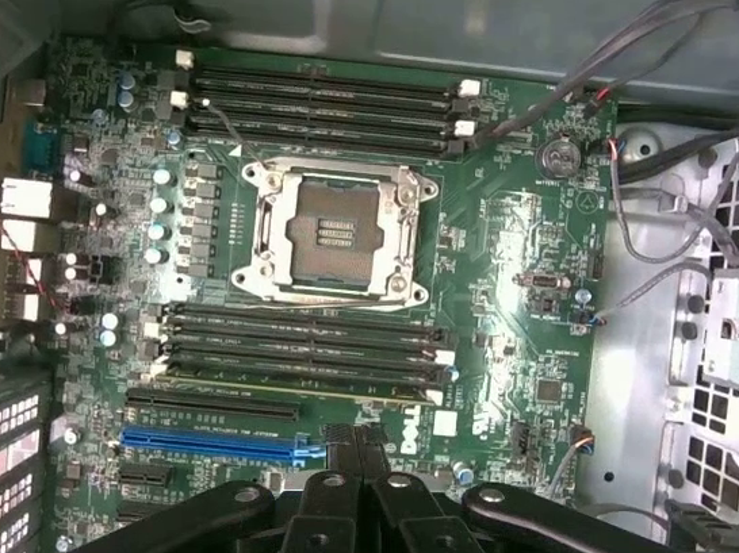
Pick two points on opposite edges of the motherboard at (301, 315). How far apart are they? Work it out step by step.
True size ≈ 28.5 cm
Endpoints: (54, 296), (592, 338)
Size in the image = √((592 - 54)² + (338 - 296)²) = 540 px
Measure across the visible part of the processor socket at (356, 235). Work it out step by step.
True size ≈ 8.3 cm
Endpoints: (255, 226), (414, 241)
Size in the image = √((414 - 255)² + (241 - 226)²) = 160 px
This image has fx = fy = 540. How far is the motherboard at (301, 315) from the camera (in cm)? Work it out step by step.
Depth = focal length · true size / size in the image = 540 · 28.5 / 540 = 28.5 cm
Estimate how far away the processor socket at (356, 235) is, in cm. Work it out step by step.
Depth = focal length · true size / size in the image = 540 · 8.3 / 160 = 28.0 cm
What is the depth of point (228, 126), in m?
0.275
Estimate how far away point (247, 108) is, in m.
0.276
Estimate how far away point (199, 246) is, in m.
0.275
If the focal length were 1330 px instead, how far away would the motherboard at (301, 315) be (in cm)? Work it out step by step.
Depth = focal length · true size / size in the image = 1330 · 28.5 / 540 = 70.2 cm
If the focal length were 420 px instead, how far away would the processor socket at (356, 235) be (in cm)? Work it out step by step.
Depth = focal length · true size / size in the image = 420 · 8.3 / 160 = 21.8 cm
